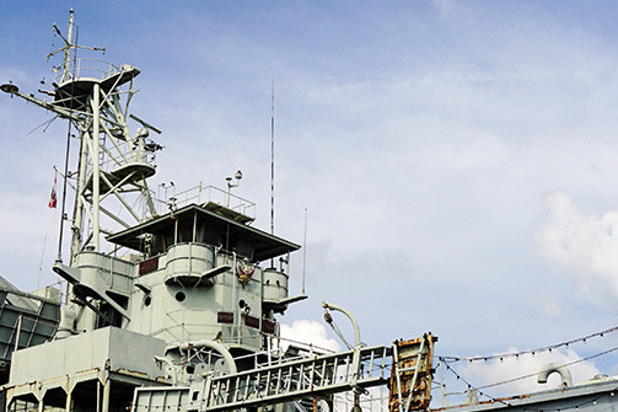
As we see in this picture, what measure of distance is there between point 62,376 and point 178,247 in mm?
4750

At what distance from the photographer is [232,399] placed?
65.5 feet

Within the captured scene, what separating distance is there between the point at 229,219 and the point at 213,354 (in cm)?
423

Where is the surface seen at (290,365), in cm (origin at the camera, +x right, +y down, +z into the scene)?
(-38, 341, 1889)

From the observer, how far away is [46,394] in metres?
23.1

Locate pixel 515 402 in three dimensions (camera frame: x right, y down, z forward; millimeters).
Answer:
(3630, 3467, 15373)

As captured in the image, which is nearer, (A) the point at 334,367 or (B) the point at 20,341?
(A) the point at 334,367

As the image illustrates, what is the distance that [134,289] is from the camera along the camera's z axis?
26.2m

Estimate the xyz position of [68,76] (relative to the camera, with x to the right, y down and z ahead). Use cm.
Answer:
(-856, -457, 3205)

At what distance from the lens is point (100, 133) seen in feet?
102

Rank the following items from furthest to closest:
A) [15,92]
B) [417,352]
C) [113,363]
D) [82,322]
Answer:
[15,92] > [82,322] > [113,363] > [417,352]

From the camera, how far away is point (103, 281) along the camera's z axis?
26.0 meters

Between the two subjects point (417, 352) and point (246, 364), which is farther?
point (246, 364)

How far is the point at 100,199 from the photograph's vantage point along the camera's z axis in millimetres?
29004

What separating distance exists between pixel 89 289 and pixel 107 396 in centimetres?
485

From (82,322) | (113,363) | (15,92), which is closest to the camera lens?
(113,363)

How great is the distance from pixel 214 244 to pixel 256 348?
11.5ft

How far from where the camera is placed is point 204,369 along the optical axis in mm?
23219

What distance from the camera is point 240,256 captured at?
2744 centimetres

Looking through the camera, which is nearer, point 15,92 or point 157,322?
point 157,322

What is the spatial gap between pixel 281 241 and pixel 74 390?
807 centimetres

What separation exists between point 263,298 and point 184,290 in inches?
93.0

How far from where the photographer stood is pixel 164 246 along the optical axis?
26767mm
